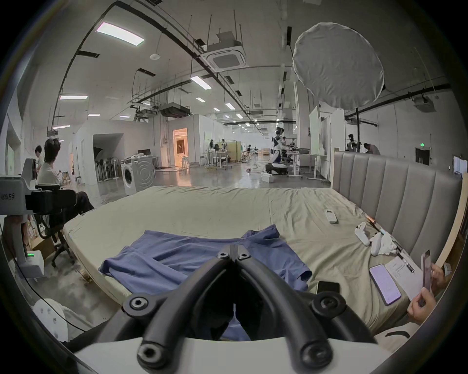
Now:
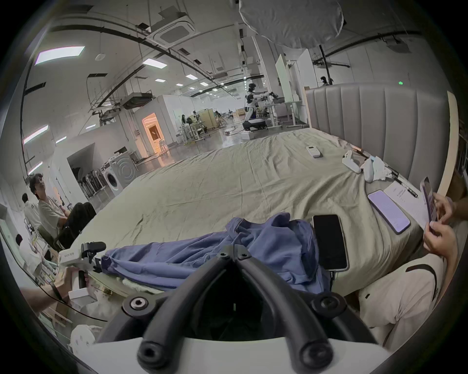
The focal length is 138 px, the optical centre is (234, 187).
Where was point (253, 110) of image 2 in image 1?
[278, 154]
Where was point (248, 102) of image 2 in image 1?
[274, 143]
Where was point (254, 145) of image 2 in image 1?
[275, 194]
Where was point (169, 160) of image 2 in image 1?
[187, 178]
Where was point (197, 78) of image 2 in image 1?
[234, 108]
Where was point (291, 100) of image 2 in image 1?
[317, 153]
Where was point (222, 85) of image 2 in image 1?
[255, 121]
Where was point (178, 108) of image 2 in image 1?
[209, 131]
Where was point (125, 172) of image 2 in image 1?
[143, 174]
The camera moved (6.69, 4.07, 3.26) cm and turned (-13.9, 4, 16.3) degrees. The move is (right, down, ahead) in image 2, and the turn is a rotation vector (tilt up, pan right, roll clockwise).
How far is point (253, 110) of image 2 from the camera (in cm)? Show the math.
Same point in image 1: (278, 154)
Lens distortion: too large to triangulate
Depth by eye ≈ 383.1 cm
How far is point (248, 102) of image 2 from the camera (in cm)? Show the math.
Same point in image 1: (274, 143)
Lens distortion: too large to triangulate
Depth by eye ≈ 369.9 cm
